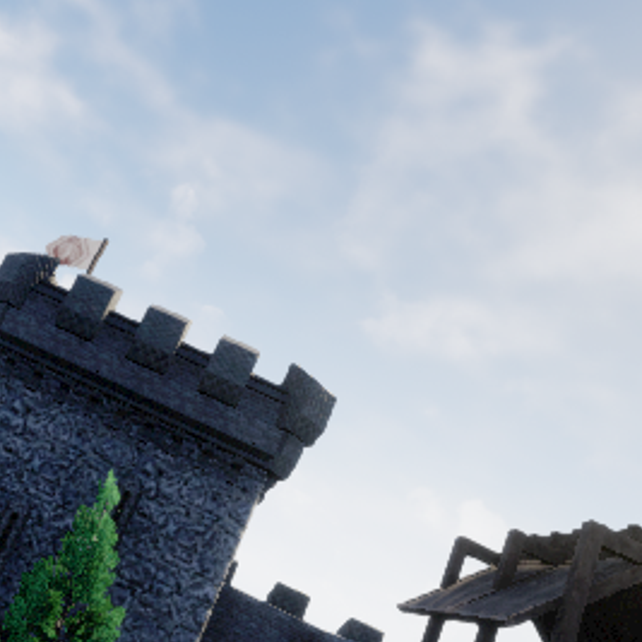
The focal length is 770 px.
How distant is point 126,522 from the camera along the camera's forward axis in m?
22.9

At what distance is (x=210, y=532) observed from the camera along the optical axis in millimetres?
23427

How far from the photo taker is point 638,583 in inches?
579

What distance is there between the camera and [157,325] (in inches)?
947

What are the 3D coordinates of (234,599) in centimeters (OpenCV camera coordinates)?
(-305, 933, 2527)

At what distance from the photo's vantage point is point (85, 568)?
15.2 metres

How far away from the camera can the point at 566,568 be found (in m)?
17.0

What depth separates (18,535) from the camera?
22.0m

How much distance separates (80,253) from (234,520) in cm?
1406

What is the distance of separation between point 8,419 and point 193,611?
26.9ft

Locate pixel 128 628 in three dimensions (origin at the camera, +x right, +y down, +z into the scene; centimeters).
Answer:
(-580, 923, 2203)

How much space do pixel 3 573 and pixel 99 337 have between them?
25.5ft

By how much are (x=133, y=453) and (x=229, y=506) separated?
3.42 meters

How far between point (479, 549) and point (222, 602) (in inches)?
365

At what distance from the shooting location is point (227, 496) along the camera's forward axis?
23891 mm

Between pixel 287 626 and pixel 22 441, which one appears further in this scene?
pixel 287 626

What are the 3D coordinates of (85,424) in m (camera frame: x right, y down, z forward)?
(-7.63, 3.45, 23.55)

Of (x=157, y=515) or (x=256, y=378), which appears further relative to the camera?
(x=256, y=378)

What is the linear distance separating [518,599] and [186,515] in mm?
11094

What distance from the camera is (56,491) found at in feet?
74.6
